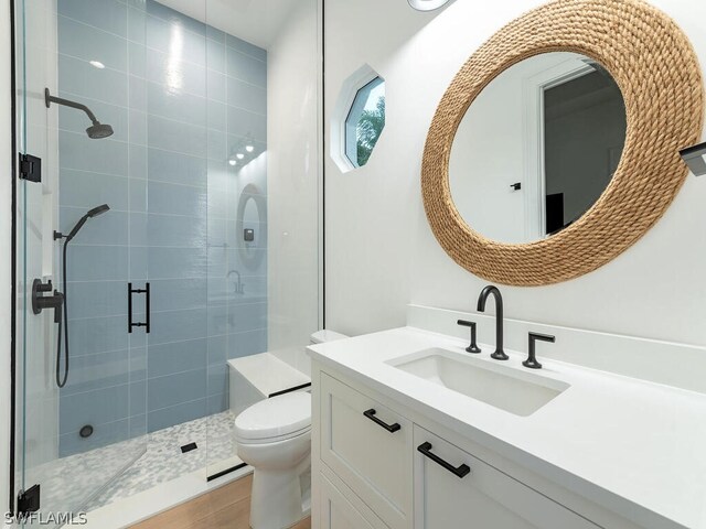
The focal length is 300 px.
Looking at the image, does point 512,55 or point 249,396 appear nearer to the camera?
point 512,55

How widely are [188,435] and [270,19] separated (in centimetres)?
322

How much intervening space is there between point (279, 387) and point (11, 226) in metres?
1.52

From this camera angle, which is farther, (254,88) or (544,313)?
(254,88)

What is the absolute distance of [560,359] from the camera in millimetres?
974

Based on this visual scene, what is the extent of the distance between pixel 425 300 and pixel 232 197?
5.39ft

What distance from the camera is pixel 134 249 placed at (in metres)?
1.97

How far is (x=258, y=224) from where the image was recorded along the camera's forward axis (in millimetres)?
2303

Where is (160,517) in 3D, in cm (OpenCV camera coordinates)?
(-93, 122, 147)

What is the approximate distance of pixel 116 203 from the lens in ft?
6.00

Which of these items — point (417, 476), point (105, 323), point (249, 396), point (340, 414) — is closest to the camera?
point (417, 476)

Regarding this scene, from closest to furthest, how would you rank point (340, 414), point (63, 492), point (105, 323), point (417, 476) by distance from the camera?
point (417, 476) < point (340, 414) < point (63, 492) < point (105, 323)

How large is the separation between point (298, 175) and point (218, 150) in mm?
615

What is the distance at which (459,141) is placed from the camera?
128cm

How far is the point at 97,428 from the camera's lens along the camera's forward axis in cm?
172

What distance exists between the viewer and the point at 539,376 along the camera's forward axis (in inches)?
35.3

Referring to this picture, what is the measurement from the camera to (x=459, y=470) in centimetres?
63

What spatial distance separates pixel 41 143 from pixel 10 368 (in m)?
0.96

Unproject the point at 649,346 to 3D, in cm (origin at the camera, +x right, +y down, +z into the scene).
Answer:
(79, 22, 81)

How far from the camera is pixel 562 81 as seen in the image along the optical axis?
101cm

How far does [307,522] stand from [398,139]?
196 cm

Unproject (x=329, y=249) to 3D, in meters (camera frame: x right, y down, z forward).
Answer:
(-0.16, -0.10, 2.11)
